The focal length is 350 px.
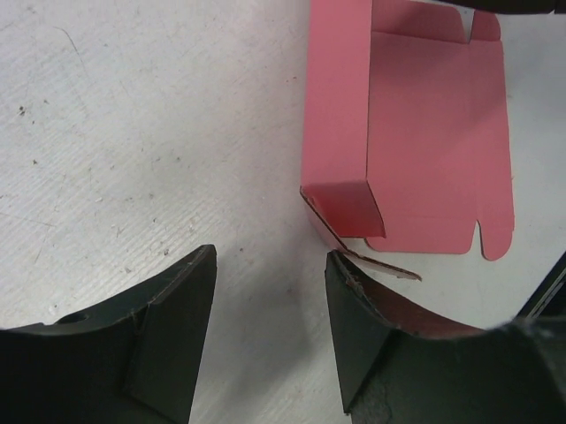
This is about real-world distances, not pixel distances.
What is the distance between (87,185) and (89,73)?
6.2 cm

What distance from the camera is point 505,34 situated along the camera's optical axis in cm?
23.4

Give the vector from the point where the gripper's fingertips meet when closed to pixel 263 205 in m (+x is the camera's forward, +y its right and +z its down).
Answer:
(0.040, -0.005, -0.023)

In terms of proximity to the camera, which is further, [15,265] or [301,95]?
[301,95]

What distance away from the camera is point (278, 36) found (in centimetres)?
20.7

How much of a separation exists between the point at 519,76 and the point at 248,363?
0.25 meters

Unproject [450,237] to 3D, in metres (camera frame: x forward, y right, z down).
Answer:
(0.202, 0.099, 0.012)

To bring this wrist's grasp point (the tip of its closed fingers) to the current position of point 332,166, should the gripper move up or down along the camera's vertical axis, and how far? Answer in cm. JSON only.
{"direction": "up", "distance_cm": 3.3}

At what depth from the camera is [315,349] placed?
18.2 cm

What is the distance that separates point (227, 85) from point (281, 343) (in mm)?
145

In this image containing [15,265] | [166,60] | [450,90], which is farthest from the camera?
[450,90]

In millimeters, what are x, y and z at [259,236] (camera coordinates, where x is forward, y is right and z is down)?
(187, -12, 11)

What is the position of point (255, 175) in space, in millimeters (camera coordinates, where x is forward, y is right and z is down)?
(192, -14, -22)

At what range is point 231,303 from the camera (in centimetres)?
17.9

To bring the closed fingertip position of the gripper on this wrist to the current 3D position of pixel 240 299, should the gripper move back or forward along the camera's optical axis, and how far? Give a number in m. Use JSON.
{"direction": "forward", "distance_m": 0.031}

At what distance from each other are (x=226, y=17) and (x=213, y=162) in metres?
0.09

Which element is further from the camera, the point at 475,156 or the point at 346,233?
the point at 475,156

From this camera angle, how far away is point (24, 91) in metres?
0.18

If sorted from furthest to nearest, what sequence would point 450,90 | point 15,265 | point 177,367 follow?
point 450,90 > point 15,265 > point 177,367

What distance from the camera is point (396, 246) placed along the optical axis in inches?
7.74

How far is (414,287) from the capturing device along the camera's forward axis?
0.644 feet

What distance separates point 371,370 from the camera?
7.2 cm

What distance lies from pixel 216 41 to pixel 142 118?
63mm

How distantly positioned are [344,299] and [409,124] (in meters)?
0.15

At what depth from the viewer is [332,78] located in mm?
113

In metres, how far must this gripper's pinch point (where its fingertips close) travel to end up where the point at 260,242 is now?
0.04
